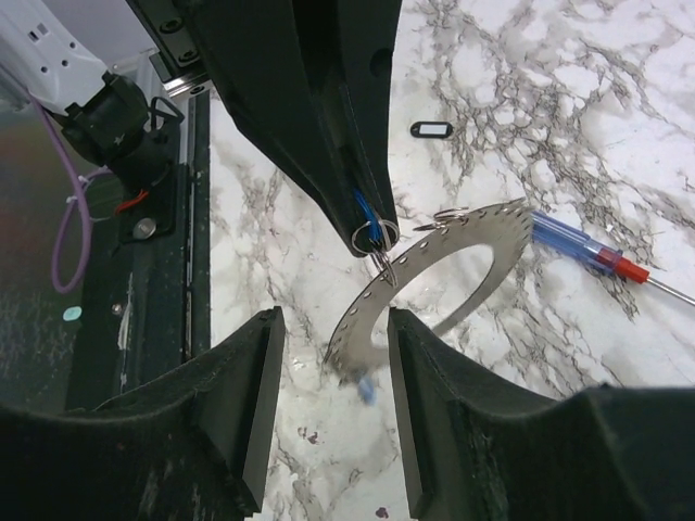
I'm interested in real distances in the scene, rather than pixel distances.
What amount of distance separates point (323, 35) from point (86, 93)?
0.403m

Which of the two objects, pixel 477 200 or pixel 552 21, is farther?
pixel 552 21

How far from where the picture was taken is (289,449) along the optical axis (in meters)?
0.360

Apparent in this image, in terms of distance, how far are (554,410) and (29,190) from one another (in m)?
0.737

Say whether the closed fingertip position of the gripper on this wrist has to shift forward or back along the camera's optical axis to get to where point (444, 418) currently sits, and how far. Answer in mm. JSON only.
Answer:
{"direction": "back", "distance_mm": 83}

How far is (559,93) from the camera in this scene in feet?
1.578

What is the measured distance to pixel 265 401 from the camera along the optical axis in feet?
0.404

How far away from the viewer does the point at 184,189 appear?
21.02 inches

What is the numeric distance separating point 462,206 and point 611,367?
197 mm

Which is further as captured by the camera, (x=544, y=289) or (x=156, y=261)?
(x=156, y=261)

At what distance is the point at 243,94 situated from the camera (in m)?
0.106

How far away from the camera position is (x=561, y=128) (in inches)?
18.02

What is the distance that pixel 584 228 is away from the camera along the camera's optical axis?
0.398m

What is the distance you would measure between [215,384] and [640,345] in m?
0.370

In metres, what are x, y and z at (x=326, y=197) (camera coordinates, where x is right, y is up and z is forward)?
(-0.008, 0.023, 0.146)

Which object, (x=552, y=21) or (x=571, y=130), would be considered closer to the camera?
(x=571, y=130)

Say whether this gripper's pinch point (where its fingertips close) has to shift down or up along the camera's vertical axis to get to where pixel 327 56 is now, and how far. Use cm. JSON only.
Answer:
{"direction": "up", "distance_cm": 7.6}

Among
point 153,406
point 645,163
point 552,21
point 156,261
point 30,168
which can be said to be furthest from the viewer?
point 30,168

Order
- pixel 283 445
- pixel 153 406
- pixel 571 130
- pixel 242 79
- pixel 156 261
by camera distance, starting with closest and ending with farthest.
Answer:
1. pixel 153 406
2. pixel 242 79
3. pixel 283 445
4. pixel 571 130
5. pixel 156 261

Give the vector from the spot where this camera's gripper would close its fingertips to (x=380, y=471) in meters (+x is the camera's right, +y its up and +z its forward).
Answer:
(0.030, -0.146, 0.188)

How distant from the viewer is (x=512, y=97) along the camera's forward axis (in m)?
0.493

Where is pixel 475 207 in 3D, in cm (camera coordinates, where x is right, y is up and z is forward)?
(12.6, 5.7, 43.3)

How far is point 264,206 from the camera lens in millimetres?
492

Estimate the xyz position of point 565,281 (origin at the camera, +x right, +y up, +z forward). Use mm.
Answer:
(192, -16, 378)

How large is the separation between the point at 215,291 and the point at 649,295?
0.408 m

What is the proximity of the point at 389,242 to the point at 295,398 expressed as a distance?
0.842 feet

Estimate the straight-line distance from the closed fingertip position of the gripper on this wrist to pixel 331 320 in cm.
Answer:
26.1
